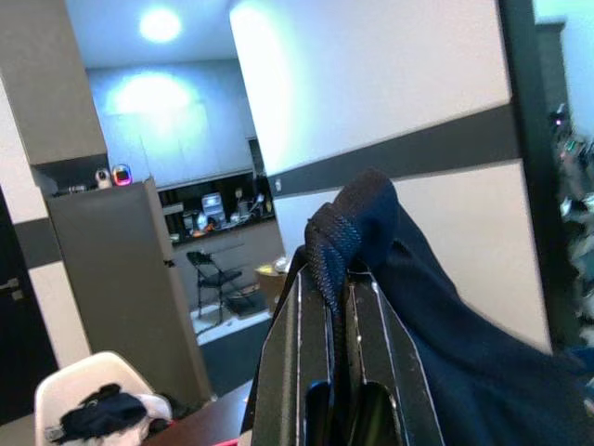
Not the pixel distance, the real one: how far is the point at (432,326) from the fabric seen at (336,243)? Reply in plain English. Straight-line distance, the point at (432,326) to the fabric seen at (336,243): 0.039 meters.
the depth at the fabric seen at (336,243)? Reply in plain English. The fabric seen at (336,243) sits 0.089 meters from the camera.
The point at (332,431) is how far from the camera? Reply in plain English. The photo places the point at (332,431) at a depth of 0.068 meters.
